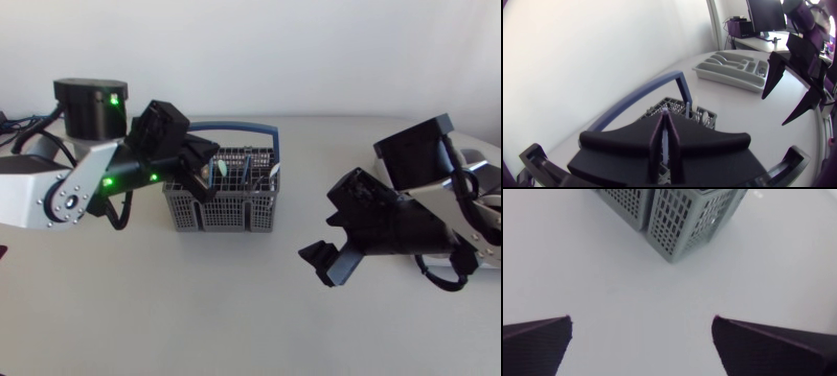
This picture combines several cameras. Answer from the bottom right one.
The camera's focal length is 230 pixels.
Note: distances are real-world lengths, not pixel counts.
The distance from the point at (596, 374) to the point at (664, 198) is 19 cm.
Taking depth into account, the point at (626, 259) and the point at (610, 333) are 9 cm apart.
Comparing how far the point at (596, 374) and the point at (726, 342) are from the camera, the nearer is the point at (726, 342).
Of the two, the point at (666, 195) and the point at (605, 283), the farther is the point at (605, 283).
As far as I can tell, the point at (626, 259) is 27 cm from the camera.
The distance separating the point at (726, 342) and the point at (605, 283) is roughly 19 cm.
